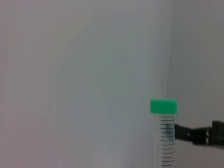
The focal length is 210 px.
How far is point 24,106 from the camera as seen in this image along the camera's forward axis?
0.383 m
